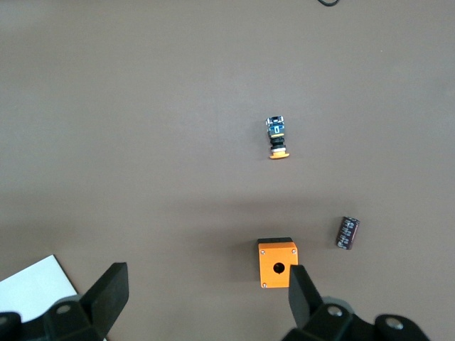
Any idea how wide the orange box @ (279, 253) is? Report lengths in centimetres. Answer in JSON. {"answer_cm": 7}
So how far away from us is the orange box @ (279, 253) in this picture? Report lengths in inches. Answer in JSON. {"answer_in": 20}
